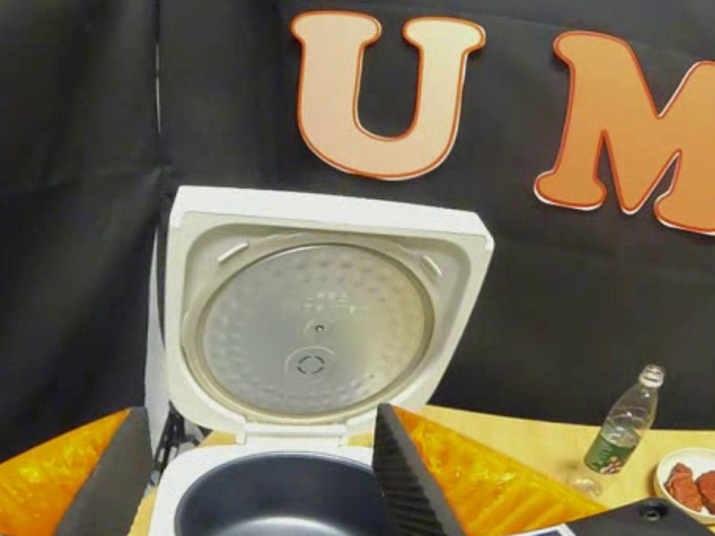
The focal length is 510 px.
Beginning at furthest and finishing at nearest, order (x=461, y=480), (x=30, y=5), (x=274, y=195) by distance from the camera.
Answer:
(x=30, y=5) → (x=274, y=195) → (x=461, y=480)

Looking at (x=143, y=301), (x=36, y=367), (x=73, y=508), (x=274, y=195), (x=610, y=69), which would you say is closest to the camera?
(x=73, y=508)

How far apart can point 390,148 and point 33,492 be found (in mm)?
836

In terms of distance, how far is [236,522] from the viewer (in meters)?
0.439

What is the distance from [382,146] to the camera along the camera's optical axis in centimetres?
86.2

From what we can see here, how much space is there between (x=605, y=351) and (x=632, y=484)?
0.894ft

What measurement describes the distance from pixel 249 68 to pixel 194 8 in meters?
0.197

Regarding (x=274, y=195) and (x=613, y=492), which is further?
(x=613, y=492)

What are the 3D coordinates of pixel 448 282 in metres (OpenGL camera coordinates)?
(0.074, -0.014, -0.403)

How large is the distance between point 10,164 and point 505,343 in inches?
34.60

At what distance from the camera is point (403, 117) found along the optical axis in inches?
32.84

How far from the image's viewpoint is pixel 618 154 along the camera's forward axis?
2.345 feet

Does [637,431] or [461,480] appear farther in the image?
[637,431]

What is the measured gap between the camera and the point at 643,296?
756 mm

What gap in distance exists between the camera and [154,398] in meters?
1.229

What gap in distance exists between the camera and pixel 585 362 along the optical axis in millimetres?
820

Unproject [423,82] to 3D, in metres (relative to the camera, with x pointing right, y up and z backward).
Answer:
(0.123, 0.351, -0.799)

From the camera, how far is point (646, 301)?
75.7cm

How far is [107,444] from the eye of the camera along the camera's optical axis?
0.117 m

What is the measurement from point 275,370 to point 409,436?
314 millimetres

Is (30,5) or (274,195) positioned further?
(30,5)

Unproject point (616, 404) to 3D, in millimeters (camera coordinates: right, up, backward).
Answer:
(342, -205, -571)

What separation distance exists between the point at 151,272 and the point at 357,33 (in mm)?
740
